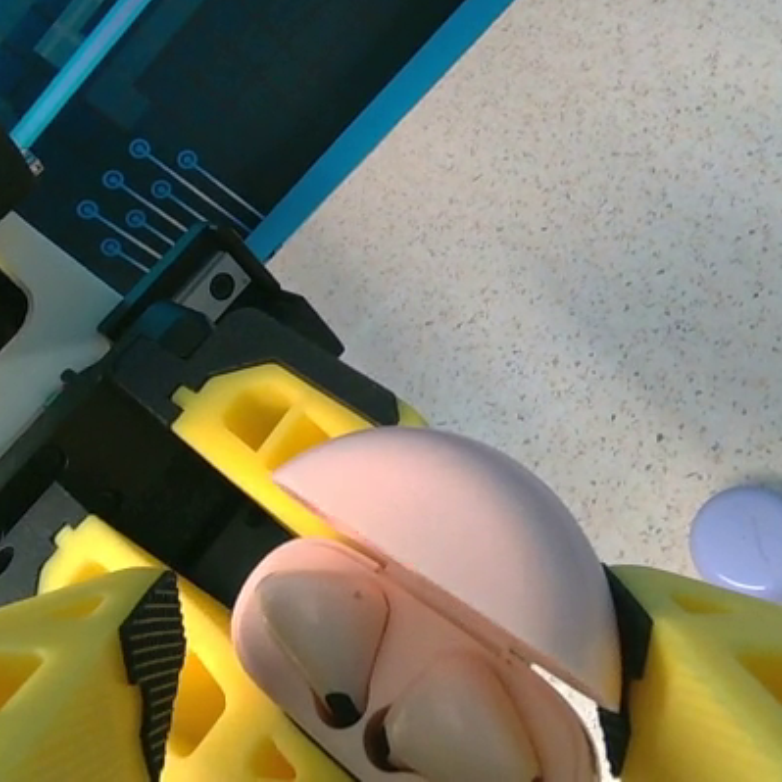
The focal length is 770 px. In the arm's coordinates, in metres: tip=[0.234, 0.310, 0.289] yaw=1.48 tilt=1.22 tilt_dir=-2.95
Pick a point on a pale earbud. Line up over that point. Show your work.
Pale earbud: at (324, 616)
Where the gripper would land: (380, 604)
Gap right in the image ≈ -0.003 m
Gap up in the image ≈ -0.003 m
Image right, in the arm's axes = (cos(yaw), sin(yaw)) = (cos(1.48), sin(1.48)) = (0.091, 0.996)
Image up, in the arm's axes = (-sin(yaw), cos(yaw)) = (-0.996, 0.091)
Move = gap right × image right + gap up × image up = -0.003 × (0.091, 0.996) + (-0.003) × (-0.996, 0.091) = (0.003, -0.003) m
Goal = tip + move = (0.234, 0.310) + (0.003, -0.003) = (0.237, 0.307) m
Distance to move = √(0.003² + (-0.003)²) = 0.004 m
Already lined up (within 0.02 m)? 0.004 < 0.02, so yes
